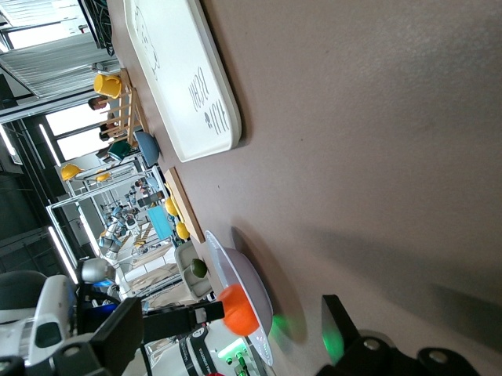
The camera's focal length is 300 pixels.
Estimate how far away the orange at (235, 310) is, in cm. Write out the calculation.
Real size ≈ 7.5 cm
Edge pixels: (225, 288), (247, 336)
Size in pixels = √((247 − 225)² + (336 − 288)²) = 53 px
Depth = focal length × real size ÷ size in pixels = 300 × 7.5 ÷ 53 = 42.5 cm
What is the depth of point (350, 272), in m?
0.193
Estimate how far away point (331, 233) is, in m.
0.196
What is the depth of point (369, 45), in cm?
11.3
